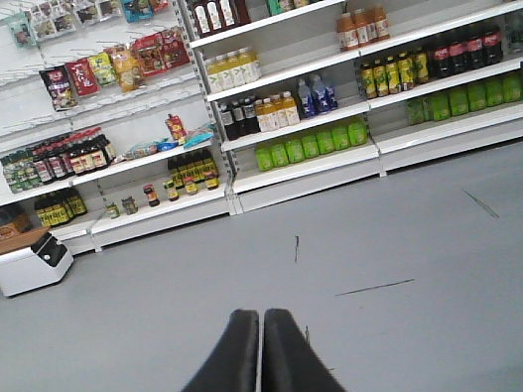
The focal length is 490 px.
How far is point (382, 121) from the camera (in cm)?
314.8
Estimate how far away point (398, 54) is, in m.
2.94
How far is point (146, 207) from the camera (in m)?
3.18
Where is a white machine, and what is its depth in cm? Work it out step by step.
Position in the image: (40, 262)
Edges: (19, 237), (42, 285)
Size in pixels = √((42 − 19)² + (285 − 237)²) = 53 px
True size ≈ 32.9 cm
Distance from the camera = focal length × true size / size in pixels = 490 × 32.9 / 53 = 304.2 cm
